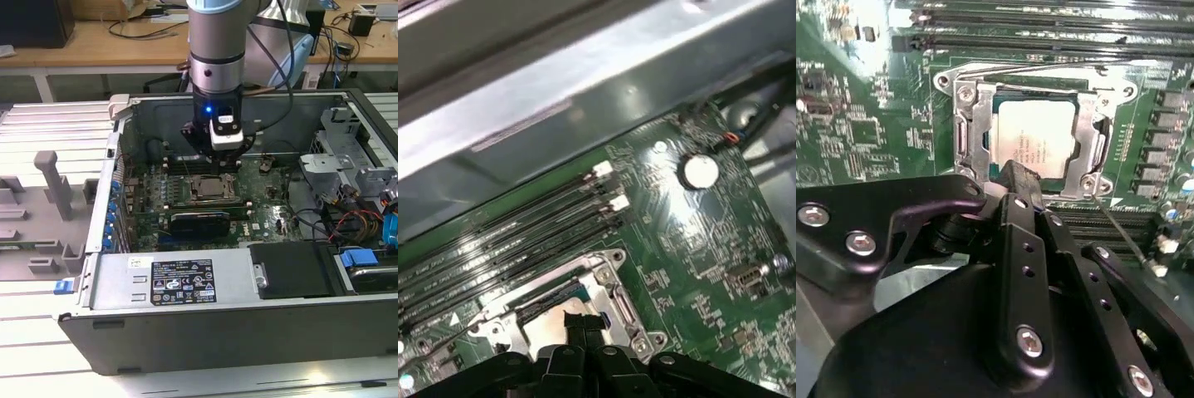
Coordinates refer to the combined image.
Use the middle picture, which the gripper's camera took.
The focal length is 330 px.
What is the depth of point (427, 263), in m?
0.194
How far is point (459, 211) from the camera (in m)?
0.192
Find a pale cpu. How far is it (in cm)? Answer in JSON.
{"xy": [546, 329], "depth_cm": 18.9}
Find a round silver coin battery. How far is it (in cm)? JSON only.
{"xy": [702, 170], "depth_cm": 19.5}
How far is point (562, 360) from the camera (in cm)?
10.6
